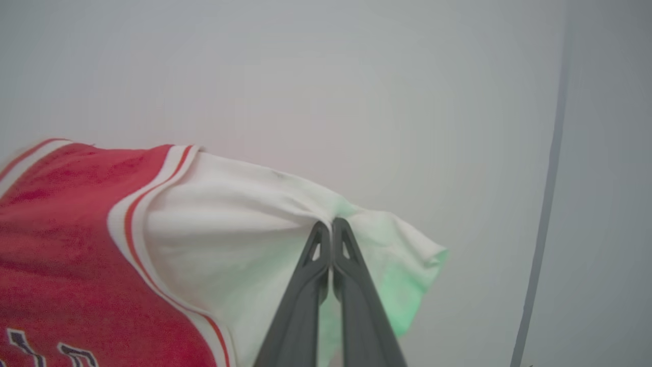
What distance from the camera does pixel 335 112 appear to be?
0.835 ft
